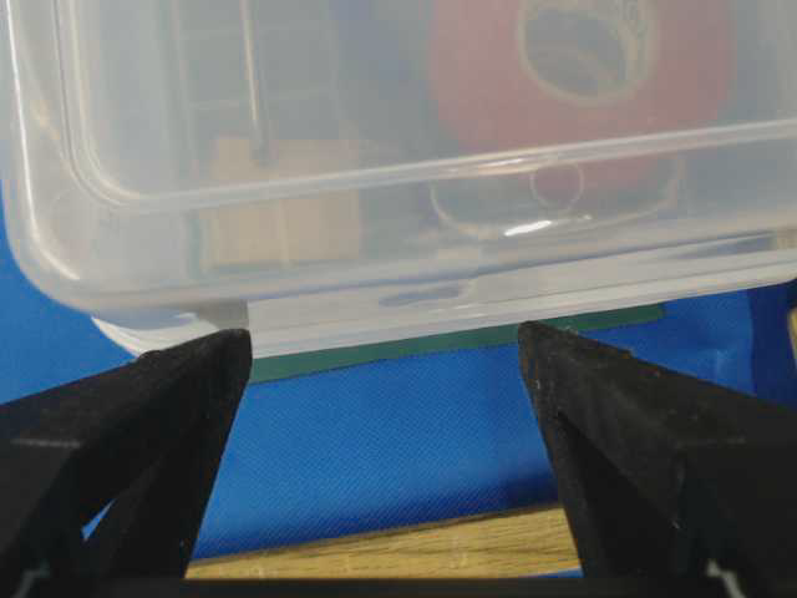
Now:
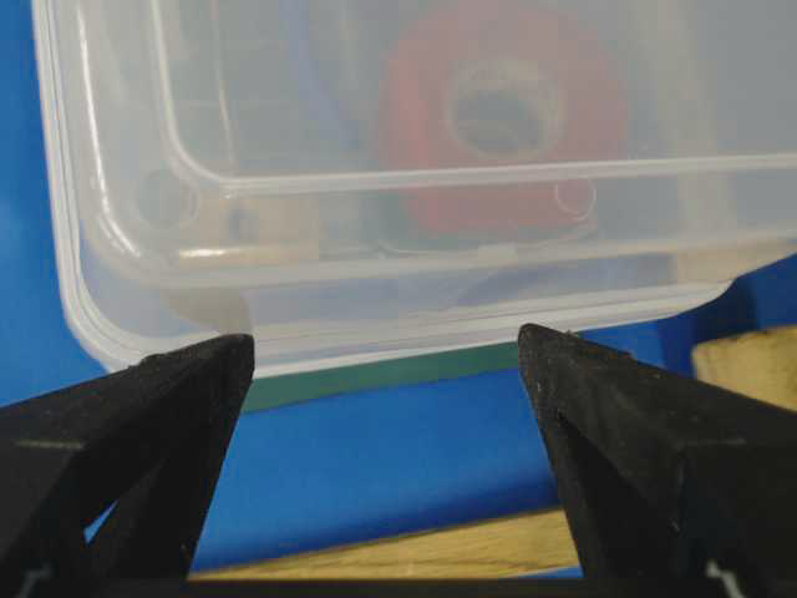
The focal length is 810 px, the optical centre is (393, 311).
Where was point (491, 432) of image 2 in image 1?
hidden
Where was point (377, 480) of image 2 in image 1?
[428, 456]
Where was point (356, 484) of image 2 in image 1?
[404, 460]
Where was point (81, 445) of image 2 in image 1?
on the gripper
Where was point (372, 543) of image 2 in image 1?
[422, 527]
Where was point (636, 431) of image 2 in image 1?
on the gripper
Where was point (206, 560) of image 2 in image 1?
[239, 541]
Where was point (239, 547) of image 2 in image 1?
[275, 528]
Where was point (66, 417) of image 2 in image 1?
on the gripper
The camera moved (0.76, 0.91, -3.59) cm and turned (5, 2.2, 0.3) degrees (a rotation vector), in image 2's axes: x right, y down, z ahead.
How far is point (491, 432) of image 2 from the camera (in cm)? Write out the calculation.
In image 1: hidden, so can't triangulate
Estimated depth ≈ 30.8 cm
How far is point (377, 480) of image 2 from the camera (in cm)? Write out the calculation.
In image 1: (428, 456)
Lens distortion: small
Corrected for the turn = (428, 456) rotated by (-5, -2.2, -0.3) degrees = (398, 530)
Disparity in y = 530 - 480 = 50 px
Pixels from centre = 530 - 311 = 219 px
Depth = (focal length · move down - pixels from centre · move ahead) / disparity = (810 · 0.91 - 219 · (-3.59)) / 50 = (737.1 - (-786.21)) / 50 = 1523.31 / 50 = 30.5 cm
